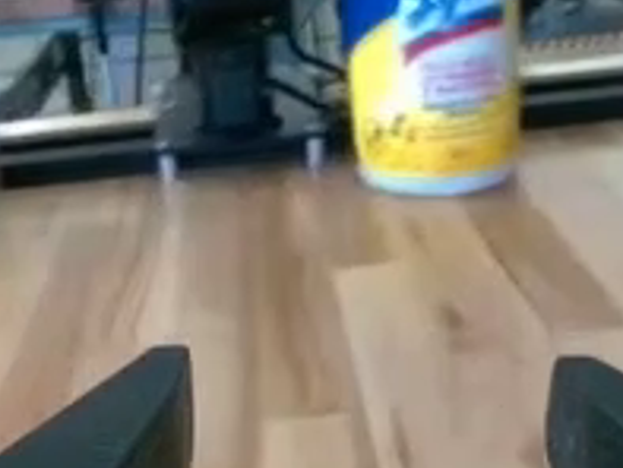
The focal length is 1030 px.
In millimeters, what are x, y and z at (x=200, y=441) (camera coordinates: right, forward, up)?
(-46, 428, -86)

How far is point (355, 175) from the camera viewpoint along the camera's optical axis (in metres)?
0.692

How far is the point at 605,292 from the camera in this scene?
0.507m

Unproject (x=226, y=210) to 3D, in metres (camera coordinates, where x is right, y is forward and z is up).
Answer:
(-0.055, 0.655, 0.015)

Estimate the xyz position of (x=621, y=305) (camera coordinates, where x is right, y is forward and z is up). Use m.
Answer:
(0.149, 0.496, -0.034)

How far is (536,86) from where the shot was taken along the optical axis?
76.4 cm

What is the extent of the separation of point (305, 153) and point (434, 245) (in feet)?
0.624

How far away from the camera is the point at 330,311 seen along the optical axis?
1.702 ft

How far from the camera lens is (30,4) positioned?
1.476 metres

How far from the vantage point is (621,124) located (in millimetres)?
733

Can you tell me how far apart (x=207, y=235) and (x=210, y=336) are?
124 millimetres

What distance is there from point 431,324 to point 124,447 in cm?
42.2

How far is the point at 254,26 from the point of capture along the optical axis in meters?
0.722

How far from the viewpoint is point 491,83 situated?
632mm

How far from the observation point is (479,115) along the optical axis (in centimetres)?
63.5

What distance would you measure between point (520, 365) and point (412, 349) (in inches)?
2.02

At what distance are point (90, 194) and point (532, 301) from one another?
34.0cm

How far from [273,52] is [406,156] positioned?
0.551 ft
